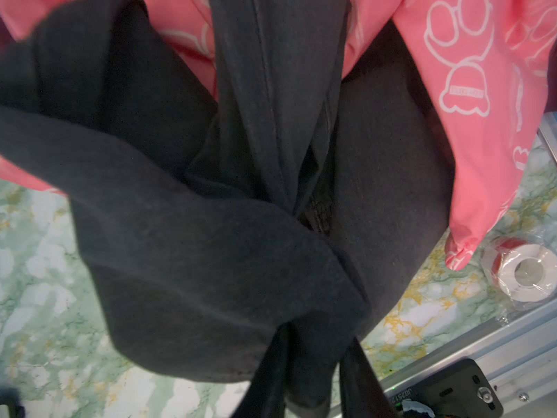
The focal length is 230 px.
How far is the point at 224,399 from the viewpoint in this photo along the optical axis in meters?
0.309

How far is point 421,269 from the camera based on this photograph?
236 mm

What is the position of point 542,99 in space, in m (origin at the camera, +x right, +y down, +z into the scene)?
(0.201, -0.079, 0.149)

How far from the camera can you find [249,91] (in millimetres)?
97

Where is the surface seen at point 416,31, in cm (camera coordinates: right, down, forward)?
(8.5, -10.3, 13.1)

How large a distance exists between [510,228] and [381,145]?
7.37 inches

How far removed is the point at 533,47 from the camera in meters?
0.150

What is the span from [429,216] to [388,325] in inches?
5.95

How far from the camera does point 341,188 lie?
158mm

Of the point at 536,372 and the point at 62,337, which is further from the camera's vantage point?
the point at 62,337

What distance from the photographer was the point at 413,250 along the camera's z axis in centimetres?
15.8

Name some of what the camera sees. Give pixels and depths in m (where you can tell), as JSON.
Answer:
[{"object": "wrapped tape roll", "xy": [522, 269], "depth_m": 0.190}, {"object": "cloth", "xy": [213, 253]}]

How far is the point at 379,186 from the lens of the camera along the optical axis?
15.5 centimetres

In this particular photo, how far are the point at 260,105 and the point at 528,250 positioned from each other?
0.871 ft

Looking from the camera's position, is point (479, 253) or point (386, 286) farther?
point (479, 253)

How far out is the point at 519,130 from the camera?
0.140 meters

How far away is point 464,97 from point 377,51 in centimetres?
6.7

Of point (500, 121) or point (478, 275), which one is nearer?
point (500, 121)
